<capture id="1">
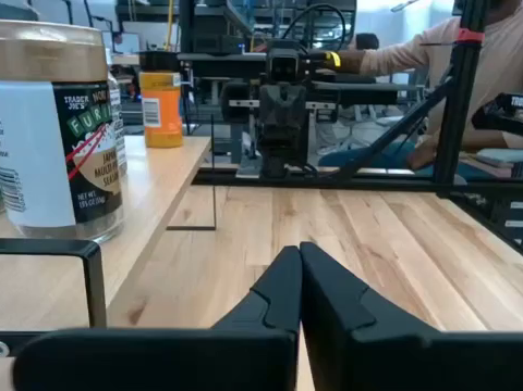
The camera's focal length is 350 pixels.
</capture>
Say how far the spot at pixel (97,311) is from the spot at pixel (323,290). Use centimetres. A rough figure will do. 11 centimeters
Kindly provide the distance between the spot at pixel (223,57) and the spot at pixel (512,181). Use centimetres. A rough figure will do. 92 centimeters
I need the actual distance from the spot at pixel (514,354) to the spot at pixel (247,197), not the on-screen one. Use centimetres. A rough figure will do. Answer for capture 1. 63 centimeters
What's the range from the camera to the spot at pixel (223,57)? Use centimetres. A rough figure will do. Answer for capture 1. 118 centimeters
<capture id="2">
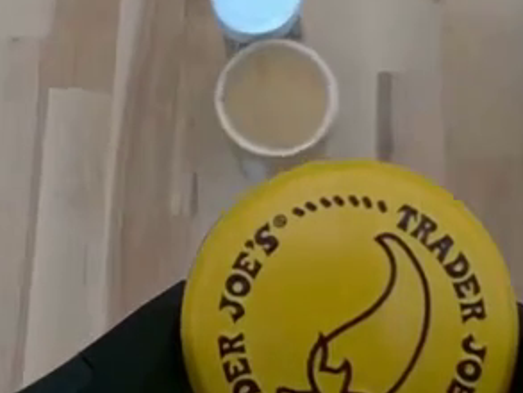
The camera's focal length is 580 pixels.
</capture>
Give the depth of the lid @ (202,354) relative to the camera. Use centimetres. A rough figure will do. 8 centimeters
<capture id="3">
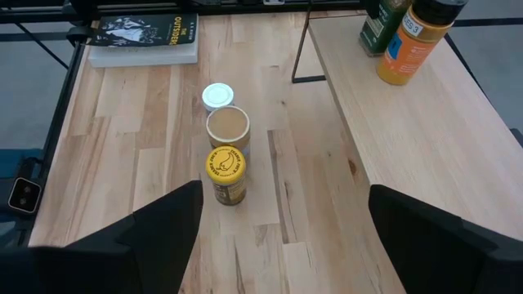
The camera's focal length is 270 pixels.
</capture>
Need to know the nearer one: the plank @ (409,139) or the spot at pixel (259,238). the plank @ (409,139)
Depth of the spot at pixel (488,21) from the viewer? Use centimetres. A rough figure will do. 185 centimeters
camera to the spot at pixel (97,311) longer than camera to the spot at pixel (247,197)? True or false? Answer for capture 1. false
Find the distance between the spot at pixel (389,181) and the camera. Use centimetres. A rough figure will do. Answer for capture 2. 8 centimeters
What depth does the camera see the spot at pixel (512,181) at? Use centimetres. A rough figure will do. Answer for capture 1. 80 centimeters
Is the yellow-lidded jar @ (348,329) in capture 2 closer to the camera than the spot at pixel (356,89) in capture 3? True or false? true
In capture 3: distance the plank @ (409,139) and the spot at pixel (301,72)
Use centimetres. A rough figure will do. 30 centimeters
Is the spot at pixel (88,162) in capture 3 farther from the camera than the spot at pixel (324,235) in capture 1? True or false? false
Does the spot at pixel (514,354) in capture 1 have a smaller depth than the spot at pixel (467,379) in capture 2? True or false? true
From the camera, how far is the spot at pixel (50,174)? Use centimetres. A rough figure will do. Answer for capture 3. 43 centimeters
